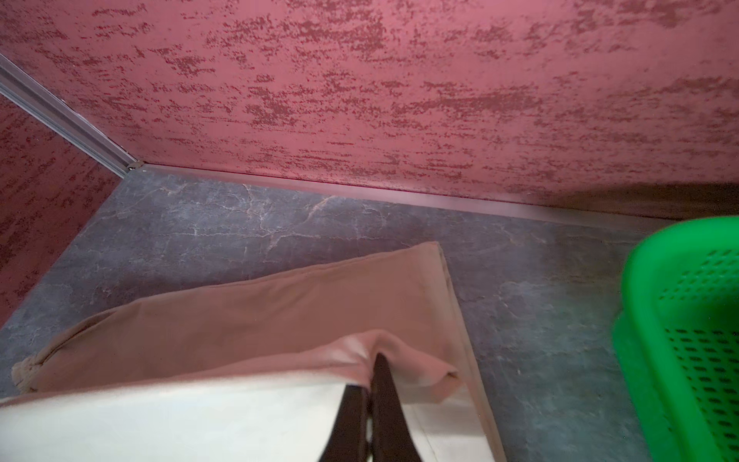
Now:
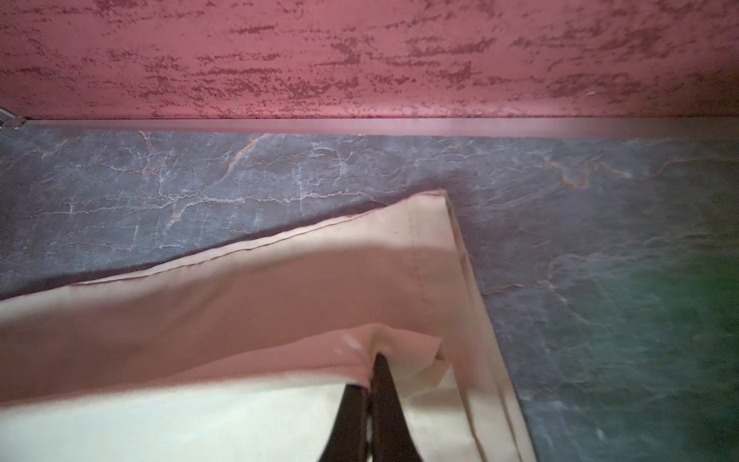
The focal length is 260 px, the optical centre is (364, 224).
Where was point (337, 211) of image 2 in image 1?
[380, 248]
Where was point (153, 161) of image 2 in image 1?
[254, 205]
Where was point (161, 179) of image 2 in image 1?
[261, 218]
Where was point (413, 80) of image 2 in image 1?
[428, 175]
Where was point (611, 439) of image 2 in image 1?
[523, 374]
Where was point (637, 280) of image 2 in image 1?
[543, 297]
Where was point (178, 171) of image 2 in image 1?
[273, 214]
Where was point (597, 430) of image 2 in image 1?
[517, 370]
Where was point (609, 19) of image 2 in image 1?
[527, 165]
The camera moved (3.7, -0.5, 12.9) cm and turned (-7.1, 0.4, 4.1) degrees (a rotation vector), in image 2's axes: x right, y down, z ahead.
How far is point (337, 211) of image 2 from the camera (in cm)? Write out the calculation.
In image 1: (380, 248)
Lens distortion: small
Corrected for the turn = (380, 248) rotated by (7.1, -0.4, -4.1) degrees = (379, 215)
Parallax in x = 379 − 337 = 42 px
Pixels from centre = 379 − 364 = 15 px
Depth = (focal length × move right − pixels from centre × move ahead) ÷ parallax = (260 × 3.7 − 15 × 12.9) ÷ 42 = (962 − 193.5) ÷ 42 = 768.5 ÷ 42 = 18.3 cm
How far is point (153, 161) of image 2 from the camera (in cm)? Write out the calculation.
In image 1: (254, 205)
Lens distortion: small
Corrected for the turn = (254, 205) rotated by (7.1, -0.4, -4.1) degrees = (248, 180)
Parallax in x = 248 − 153 = 95 px
Pixels from centre = 248 − 364 = -116 px
Depth = (focal length × move right − pixels from centre × move ahead) ÷ parallax = (260 × 3.7 − (-116) × 12.9) ÷ 95 = (962 − (-1496.4)) ÷ 95 = 2458.4 ÷ 95 = 25.9 cm
